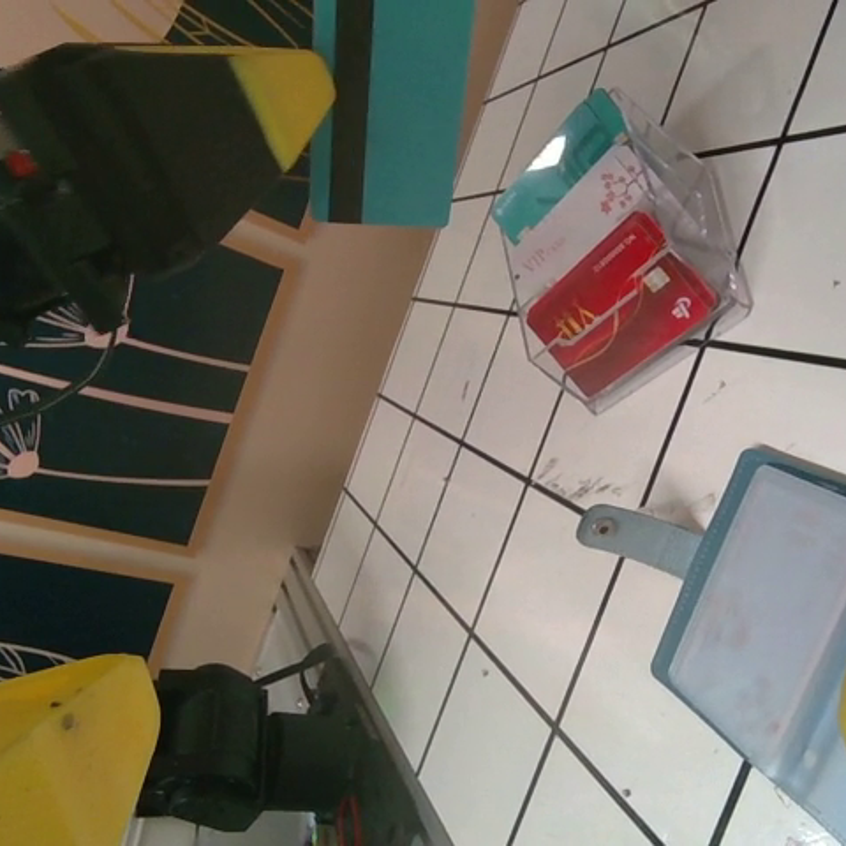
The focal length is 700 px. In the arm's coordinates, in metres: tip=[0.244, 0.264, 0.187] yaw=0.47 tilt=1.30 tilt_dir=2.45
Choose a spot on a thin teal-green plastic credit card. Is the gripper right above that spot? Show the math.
Thin teal-green plastic credit card: pixel (392, 106)
Spot straight below the gripper: right of the picture
Error right in the picture ≈ -0.047 m
Error up in the picture ≈ 0.206 m
Picture right, in the arm's axes = (cos(yaw), sin(yaw)) = (cos(0.47), sin(0.47)) = (0.892, 0.453)
Picture up, in the arm's axes = (-sin(yaw), cos(yaw)) = (-0.453, 0.892)
Move = error right × picture right + error up × picture up = -0.047 × (0.892, 0.453) + 0.206 × (-0.453, 0.892) = (-0.135, 0.162) m
New position = tip + move = (0.244, 0.264) + (-0.135, 0.162) = (0.109, 0.426) m
Distance to move = √((-0.135)² + 0.162²) = 0.211 m
Lined up (within 0.02 m)? 0.211 ≥ 0.02, so no
